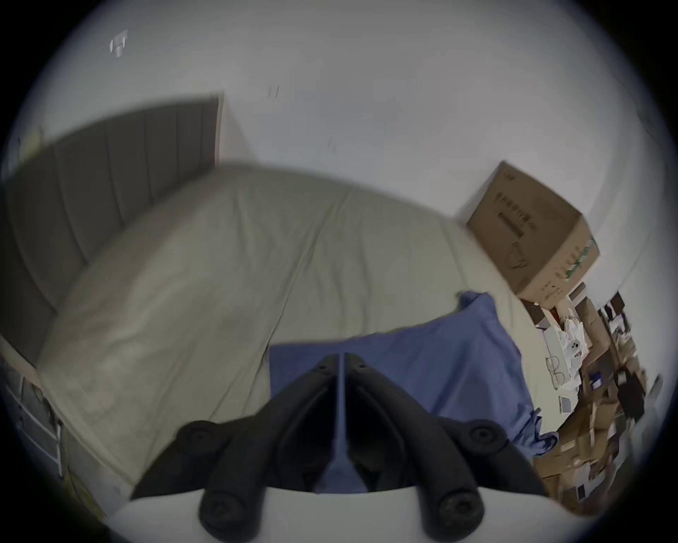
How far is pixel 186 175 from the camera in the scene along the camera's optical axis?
0.606 metres

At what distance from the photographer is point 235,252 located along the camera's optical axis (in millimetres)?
405

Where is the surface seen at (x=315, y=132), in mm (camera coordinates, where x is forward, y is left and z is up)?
(794, 112, 656)

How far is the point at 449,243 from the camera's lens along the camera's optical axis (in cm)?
75.8

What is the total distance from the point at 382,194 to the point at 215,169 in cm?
78.5

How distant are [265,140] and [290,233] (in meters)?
0.667

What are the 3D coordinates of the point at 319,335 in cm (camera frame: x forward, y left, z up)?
(32.8, 3.3, -10.7)

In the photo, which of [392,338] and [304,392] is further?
[392,338]

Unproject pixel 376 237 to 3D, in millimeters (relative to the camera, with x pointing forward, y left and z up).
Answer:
(603, -113, 108)

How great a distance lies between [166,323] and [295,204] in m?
0.505

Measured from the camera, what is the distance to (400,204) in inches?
35.48

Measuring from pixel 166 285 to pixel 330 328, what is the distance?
330 mm

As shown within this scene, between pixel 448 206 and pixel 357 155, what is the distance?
610 millimetres

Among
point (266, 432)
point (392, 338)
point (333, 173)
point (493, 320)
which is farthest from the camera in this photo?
point (333, 173)

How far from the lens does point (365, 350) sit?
12.92 inches

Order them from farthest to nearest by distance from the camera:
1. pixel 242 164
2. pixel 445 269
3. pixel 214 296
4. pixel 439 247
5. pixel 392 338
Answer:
pixel 242 164 > pixel 439 247 > pixel 445 269 > pixel 392 338 > pixel 214 296

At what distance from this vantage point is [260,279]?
1.230ft

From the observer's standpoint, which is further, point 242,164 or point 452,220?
point 452,220

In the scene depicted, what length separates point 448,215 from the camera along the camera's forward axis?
3.543 ft

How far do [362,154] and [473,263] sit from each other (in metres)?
0.714

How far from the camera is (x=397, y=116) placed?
2.380 feet

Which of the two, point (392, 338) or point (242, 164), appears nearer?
point (392, 338)

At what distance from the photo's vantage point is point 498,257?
819 mm
